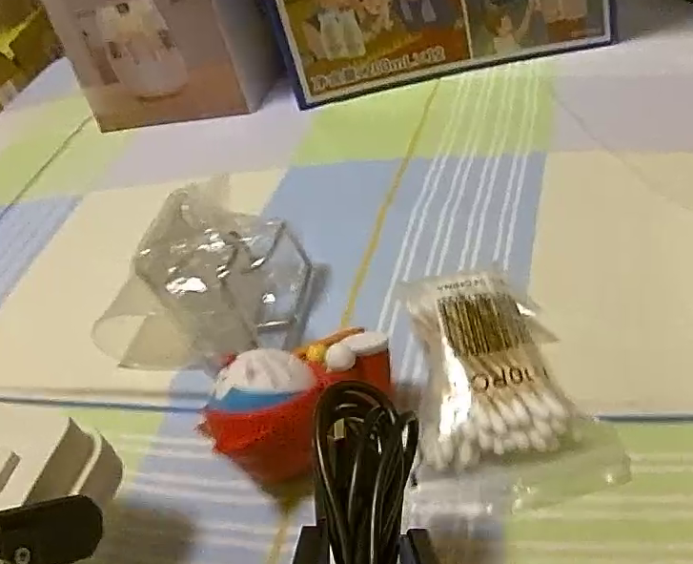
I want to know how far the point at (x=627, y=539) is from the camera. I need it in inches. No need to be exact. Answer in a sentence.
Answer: Looking through the camera, the point at (x=627, y=539) is about 8 inches away.
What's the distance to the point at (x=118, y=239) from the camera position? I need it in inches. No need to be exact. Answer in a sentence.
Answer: The point at (x=118, y=239) sits 16 inches from the camera.
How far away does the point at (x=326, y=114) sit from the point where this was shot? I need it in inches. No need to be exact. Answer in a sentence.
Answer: From the viewpoint of this photo, the point at (x=326, y=114) is 18 inches away.
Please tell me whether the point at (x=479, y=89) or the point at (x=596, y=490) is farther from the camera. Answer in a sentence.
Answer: Of the point at (x=479, y=89) and the point at (x=596, y=490), the one sitting further away is the point at (x=479, y=89).
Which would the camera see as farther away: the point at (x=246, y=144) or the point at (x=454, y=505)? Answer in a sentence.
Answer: Between the point at (x=246, y=144) and the point at (x=454, y=505), the one lying at greater depth is the point at (x=246, y=144).
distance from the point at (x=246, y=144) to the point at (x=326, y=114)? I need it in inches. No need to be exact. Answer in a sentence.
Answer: The distance from the point at (x=246, y=144) to the point at (x=326, y=114) is 2 inches.
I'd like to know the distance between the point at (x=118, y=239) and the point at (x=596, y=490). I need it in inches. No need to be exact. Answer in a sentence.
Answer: From the point at (x=118, y=239) to the point at (x=596, y=490) it is 12 inches.
